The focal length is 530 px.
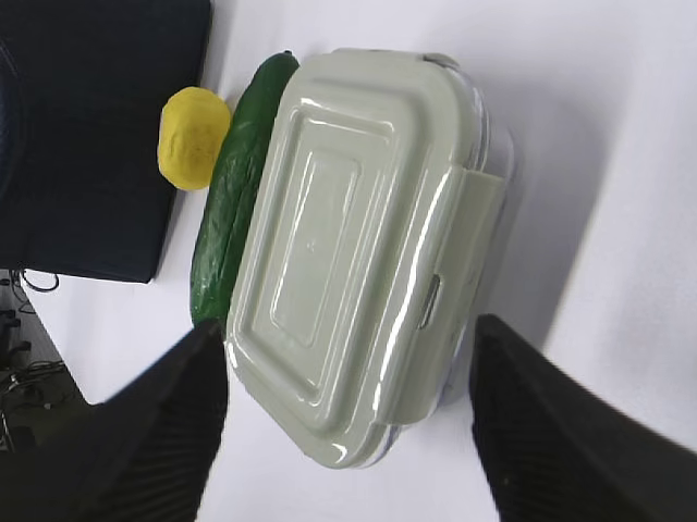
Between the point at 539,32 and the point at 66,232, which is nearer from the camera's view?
the point at 539,32

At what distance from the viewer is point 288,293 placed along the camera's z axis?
202 mm

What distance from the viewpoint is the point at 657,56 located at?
0.531ft

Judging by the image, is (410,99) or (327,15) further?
(327,15)

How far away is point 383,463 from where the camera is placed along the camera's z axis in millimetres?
236

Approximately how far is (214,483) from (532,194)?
0.277 meters

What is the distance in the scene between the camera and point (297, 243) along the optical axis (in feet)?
0.657

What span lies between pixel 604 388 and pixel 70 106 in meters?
0.334

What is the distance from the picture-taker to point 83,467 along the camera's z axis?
0.066 metres

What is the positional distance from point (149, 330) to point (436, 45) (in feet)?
1.087

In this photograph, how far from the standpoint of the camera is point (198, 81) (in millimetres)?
400

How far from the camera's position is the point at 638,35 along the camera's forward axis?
6.55 inches

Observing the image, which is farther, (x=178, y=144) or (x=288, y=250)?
(x=178, y=144)

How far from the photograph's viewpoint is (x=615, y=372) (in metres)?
0.165

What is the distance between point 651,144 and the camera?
162mm

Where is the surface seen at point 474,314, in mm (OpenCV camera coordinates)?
(47, 29, 206)

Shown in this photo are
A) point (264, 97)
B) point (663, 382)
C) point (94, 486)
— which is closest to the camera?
point (94, 486)

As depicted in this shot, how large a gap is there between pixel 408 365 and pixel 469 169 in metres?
0.063

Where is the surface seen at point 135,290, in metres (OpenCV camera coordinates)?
(-0.188, 0.044, 0.469)

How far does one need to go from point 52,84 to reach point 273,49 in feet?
0.447

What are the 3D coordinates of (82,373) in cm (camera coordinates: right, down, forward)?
(-28.1, 13.9, 56.3)

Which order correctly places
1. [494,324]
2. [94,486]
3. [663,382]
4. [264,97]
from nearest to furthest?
[94,486]
[494,324]
[663,382]
[264,97]

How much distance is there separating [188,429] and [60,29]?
0.315 meters
